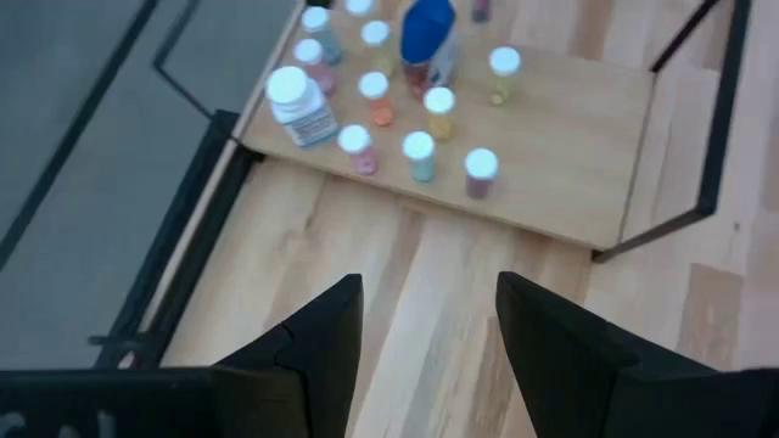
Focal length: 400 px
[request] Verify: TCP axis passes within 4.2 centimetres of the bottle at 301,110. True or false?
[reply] false
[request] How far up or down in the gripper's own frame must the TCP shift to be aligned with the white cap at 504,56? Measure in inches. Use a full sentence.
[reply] The gripper's vertical error to the white cap at 504,56, expressed in its own frame, is 3.0 inches up.
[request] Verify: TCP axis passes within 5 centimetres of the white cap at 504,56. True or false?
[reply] false
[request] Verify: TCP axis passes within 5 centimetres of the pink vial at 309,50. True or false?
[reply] false
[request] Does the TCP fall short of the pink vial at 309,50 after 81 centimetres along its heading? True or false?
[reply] false
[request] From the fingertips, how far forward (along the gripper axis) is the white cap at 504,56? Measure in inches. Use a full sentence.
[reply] In the gripper's forward direction, the gap from the tips to the white cap at 504,56 measures 11.5 inches.
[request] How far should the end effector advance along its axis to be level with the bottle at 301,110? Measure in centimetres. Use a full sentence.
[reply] Along the gripper's pointing direction, the bottle at 301,110 lies ahead of the fingertips by 28.4 centimetres.
